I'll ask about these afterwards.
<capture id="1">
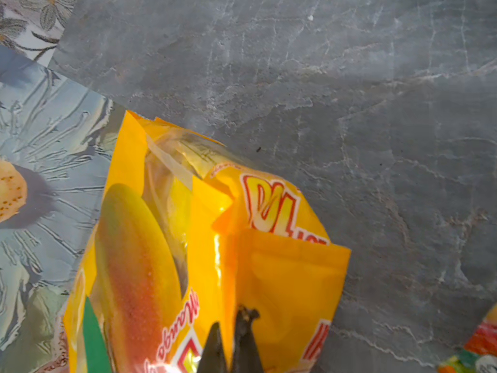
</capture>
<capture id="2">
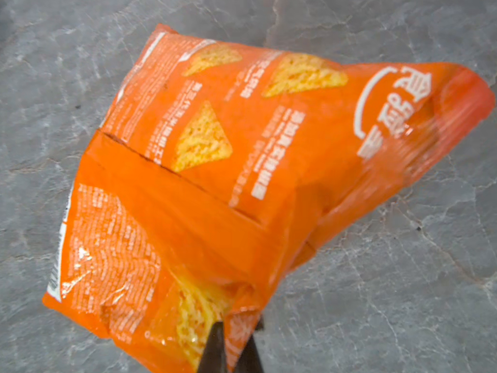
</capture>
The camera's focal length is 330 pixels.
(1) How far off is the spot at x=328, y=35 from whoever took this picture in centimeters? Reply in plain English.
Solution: The camera is separated from the spot at x=328, y=35 by 19.5 cm.
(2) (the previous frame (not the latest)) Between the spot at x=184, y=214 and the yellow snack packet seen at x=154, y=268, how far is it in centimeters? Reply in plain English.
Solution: As the crow flies, the yellow snack packet seen at x=154, y=268 to the spot at x=184, y=214 is 2.7 cm.
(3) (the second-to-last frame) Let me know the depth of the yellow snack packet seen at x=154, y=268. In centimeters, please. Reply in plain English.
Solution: The camera's distance to the yellow snack packet seen at x=154, y=268 comes out to 12.3 cm.
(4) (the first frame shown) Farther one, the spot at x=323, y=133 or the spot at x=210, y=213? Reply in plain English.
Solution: Measured from the camera, the farther of the spot at x=323, y=133 and the spot at x=210, y=213 is the spot at x=323, y=133.
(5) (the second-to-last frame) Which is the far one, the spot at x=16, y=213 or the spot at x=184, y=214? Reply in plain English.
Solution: Between the spot at x=16, y=213 and the spot at x=184, y=214, the object deeper in the scene is the spot at x=16, y=213.
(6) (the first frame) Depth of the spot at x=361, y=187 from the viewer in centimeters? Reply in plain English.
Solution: The spot at x=361, y=187 has a depth from the camera of 17.6 cm.
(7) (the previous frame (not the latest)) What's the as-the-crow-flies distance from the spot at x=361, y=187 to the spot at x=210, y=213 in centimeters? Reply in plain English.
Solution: distance from the spot at x=361, y=187 to the spot at x=210, y=213 is roughly 10.5 cm
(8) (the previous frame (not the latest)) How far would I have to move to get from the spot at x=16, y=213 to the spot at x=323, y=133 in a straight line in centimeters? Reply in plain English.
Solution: The distance of the spot at x=16, y=213 from the spot at x=323, y=133 is about 18.5 cm.
